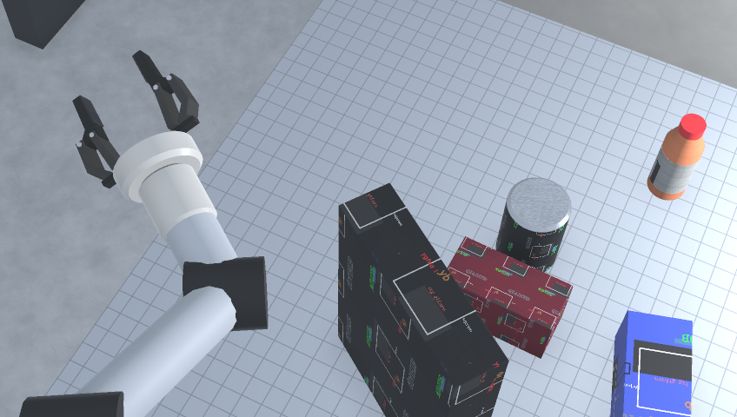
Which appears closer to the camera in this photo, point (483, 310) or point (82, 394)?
point (82, 394)

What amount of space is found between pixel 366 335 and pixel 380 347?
3.7cm

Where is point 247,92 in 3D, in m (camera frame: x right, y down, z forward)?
(-0.287, -0.274, 2.612)

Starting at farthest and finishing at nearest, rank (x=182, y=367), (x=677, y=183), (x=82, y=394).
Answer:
(x=677, y=183), (x=182, y=367), (x=82, y=394)

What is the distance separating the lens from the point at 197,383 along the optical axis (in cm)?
124.1

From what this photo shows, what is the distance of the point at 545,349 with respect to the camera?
1.268 metres

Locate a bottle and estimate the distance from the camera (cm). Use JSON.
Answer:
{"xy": [678, 158], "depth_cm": 131.8}

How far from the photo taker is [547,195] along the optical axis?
49.54 inches

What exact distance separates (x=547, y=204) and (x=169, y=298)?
453mm

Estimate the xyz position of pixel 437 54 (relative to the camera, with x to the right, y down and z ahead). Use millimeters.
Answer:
(95, -211, 1511)

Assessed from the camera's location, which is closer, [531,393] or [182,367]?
[182,367]

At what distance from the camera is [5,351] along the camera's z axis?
2.237 m

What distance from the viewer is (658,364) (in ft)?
3.916

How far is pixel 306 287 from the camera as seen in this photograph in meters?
1.311

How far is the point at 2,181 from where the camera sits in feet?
8.069

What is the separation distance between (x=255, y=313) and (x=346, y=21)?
71.9cm

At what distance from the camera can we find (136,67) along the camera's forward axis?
2.645 metres

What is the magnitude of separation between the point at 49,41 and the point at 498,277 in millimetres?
1770

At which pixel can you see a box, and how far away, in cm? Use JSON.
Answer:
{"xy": [510, 295], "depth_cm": 122.7}
